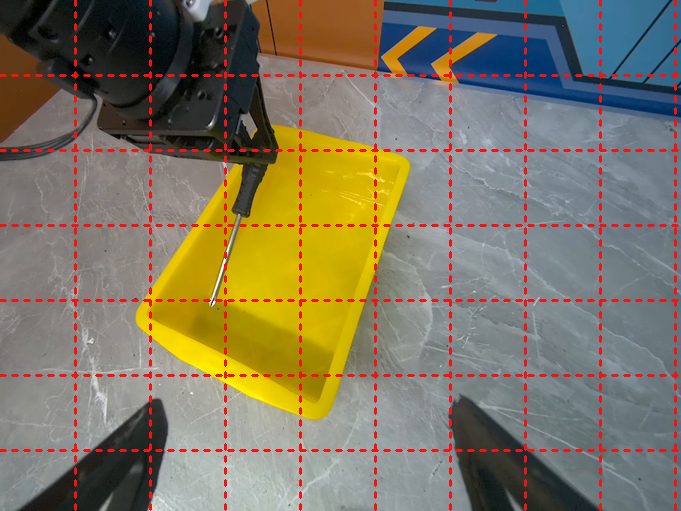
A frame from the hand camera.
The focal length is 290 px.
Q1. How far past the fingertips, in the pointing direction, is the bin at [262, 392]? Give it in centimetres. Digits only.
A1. 8

